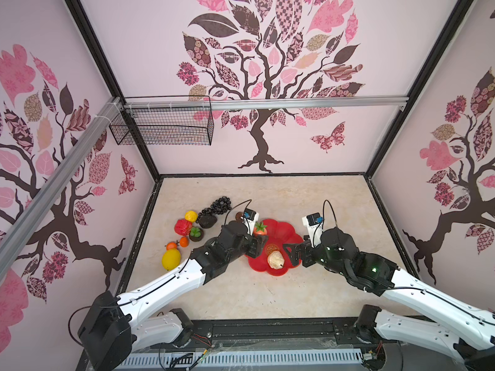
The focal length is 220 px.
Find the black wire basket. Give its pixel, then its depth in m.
(134, 126), 1.002 m
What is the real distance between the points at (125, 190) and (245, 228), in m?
0.668
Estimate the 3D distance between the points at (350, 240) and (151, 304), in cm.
44.6
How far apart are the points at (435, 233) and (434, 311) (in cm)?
52.3
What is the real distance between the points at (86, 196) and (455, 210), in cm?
124.7
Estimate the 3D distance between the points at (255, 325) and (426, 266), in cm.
70.9
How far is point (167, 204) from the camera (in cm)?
111.6
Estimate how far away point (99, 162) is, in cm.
82.2
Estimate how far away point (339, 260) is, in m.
0.539
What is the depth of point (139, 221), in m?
1.107
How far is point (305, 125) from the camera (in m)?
1.068
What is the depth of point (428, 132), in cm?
86.1
